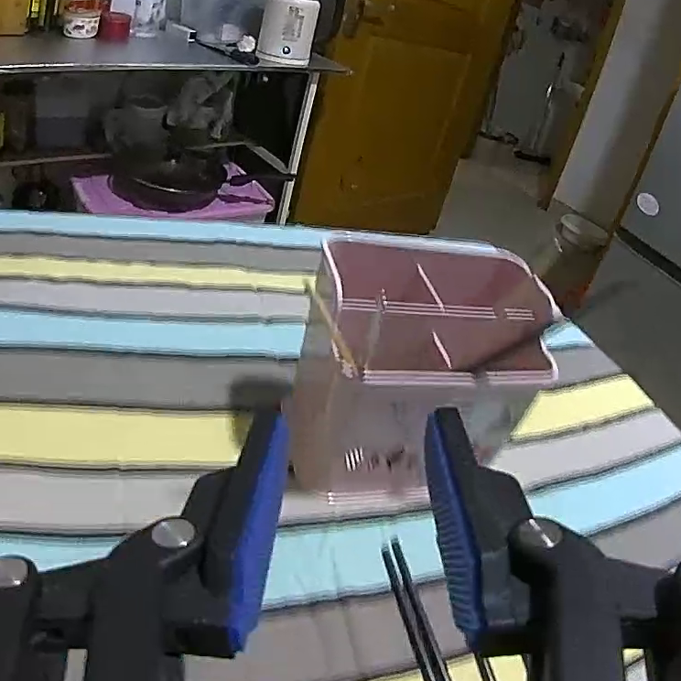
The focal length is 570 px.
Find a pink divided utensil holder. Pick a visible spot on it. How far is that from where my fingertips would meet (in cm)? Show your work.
Where the fingertips would meet: pixel (351, 427), depth ≈ 13.1 cm
Pink divided utensil holder: pixel (421, 334), depth ≈ 34.5 cm
Forward = object depth − fingertip depth = 34.5 − 13.1 = 21.4 cm
Right of the fingertips ≈ 4.2 cm
Down from the fingertips ≈ -0.1 cm
Total distance = √(forward² + right² + down²) = √(21.4² + 4.2² + (-0.1)²) = 21.8 cm
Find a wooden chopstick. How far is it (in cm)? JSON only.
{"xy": [338, 334], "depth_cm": 30.9}
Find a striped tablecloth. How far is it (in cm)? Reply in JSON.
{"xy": [23, 357], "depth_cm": 36.2}
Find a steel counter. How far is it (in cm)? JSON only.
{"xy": [105, 59], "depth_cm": 109.1}
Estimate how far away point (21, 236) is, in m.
0.507
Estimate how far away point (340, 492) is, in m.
0.346
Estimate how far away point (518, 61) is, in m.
3.651
